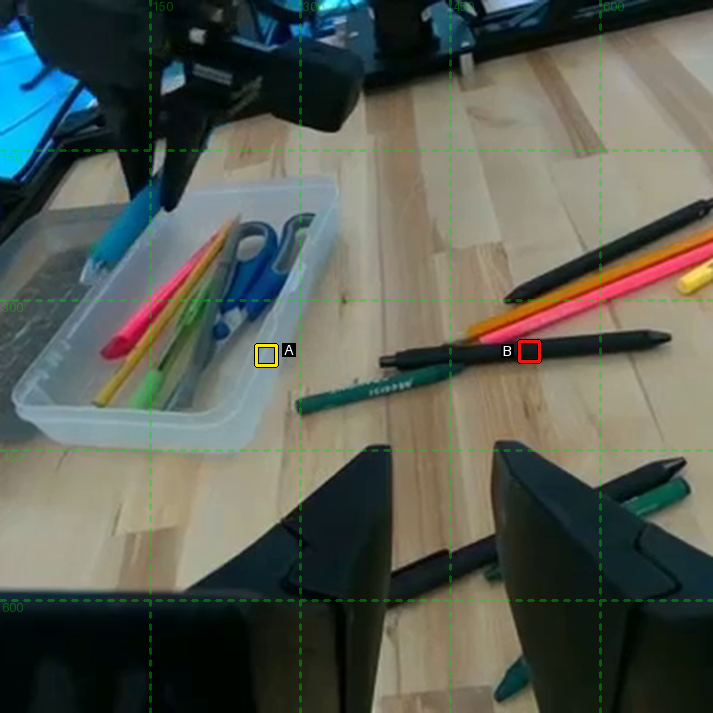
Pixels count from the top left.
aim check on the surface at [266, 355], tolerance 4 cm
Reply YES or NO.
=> NO
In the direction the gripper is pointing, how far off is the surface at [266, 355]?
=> 21.9 cm
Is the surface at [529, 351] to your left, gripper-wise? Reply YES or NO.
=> NO
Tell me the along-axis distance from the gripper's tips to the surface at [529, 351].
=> 20.8 cm
